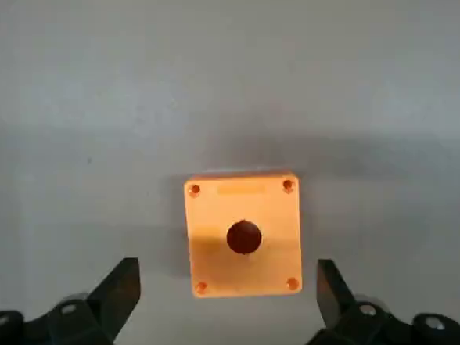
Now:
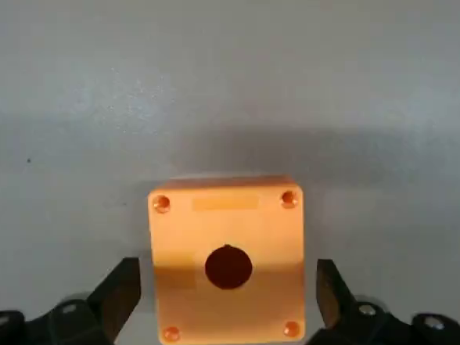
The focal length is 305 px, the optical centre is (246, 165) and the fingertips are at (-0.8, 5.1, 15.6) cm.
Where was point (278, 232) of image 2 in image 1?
[280, 210]
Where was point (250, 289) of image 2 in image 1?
[260, 253]
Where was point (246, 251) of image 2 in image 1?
[257, 224]
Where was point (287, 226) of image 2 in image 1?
[287, 205]
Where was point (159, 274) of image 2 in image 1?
[193, 244]
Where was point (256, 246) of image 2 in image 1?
[264, 220]
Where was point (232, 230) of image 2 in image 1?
[247, 209]
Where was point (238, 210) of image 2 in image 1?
[251, 194]
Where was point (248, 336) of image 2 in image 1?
[259, 289]
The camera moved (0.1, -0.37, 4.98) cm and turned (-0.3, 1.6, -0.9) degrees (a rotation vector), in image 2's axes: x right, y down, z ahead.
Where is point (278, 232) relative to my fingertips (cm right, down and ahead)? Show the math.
In image 1: (280, 210)
Lens distortion: small
Corrected for the turn = (280, 210) rotated by (0.3, -1.6, 0.9) degrees = (271, 209)
Shift in y = 209 - 232 = -23 px
Pixels from centre = 209 - 165 = 44 px
Depth = (focal length * move down - pixels from centre * move ahead) / shift = (305 * (-0.37) - 44 * 4.98) / (-23) = (-112.85 - 219.12) / (-23) = -331.97 / (-23) = 14.4 cm
Right of the camera = (x - centre x) * depth / focal length = (278 - 246) * 14.4 / 305 = 1.5 cm
Down from the camera = (y - centre y) * depth / focal length = (232 - 165) * 14.4 / 305 = 3.2 cm
From the fingertips = (right, down, depth) - fingertips = (1.5, 3.2, 14.4) - (-0.8, 5.1, 15.6) = (2.3, -1.9, -1.2) cm
Would closing now pinch that exact spot? no
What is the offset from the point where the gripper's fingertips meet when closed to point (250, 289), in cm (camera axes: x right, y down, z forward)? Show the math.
In image 1: (260, 253)
Lens distortion: small
Corrected for the turn = (260, 253) rotated by (0.3, -1.6, 0.9) degrees = (250, 251)
Shift in y = 251 - 289 = -38 px
Pixels from centre = 251 - 165 = 86 px
Depth = (focal length * move down - pixels from centre * move ahead) / shift = (305 * (-0.37) - 86 * 4.98) / (-38) = (-112.85 - 428.28) / (-38) = -541.13 / (-38) = 14.2 cm
Right of the camera = (x - centre x) * depth / focal length = (250 - 246) * 14.2 / 305 = 0.2 cm
Down from the camera = (y - centre y) * depth / focal length = (289 - 165) * 14.2 / 305 = 5.8 cm
From the fingertips = (right, down, depth) - fingertips = (0.2, 5.8, 14.2) - (-0.8, 5.1, 15.6) = (1.0, 0.7, -1.4) cm
Would closing now pinch that exact spot? yes
